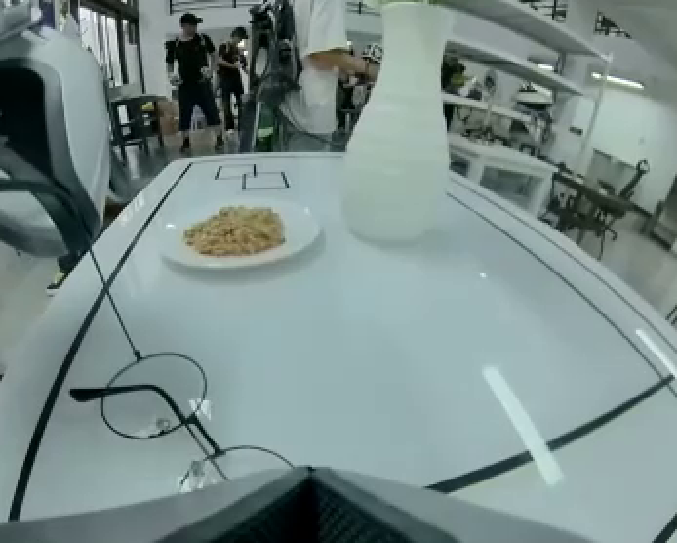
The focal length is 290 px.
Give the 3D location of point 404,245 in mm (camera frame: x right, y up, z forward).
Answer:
(66, 27, 293)

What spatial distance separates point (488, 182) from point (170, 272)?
3.706 m

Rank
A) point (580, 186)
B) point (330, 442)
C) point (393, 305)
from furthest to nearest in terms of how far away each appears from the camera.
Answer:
point (580, 186), point (393, 305), point (330, 442)

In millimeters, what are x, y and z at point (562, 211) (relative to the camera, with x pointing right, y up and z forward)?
(2225, 660, 2585)

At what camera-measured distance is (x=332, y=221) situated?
1.077 feet

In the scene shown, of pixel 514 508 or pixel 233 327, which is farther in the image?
pixel 233 327

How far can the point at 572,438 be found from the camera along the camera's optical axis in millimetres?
123

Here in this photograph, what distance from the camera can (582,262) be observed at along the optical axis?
32.1cm

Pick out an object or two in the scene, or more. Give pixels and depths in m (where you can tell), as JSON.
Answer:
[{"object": "white table", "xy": [469, 331], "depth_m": 0.193}, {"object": "glasses", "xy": [157, 397]}]

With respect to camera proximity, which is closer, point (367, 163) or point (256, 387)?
point (256, 387)

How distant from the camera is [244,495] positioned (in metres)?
0.071

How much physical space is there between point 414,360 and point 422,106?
199 millimetres

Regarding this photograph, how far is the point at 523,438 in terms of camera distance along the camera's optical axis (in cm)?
12.4

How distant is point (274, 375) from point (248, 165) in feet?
1.634

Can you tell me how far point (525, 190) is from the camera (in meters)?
3.266

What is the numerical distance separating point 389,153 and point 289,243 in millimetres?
113

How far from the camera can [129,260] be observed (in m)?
0.235

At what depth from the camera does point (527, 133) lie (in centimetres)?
251.1
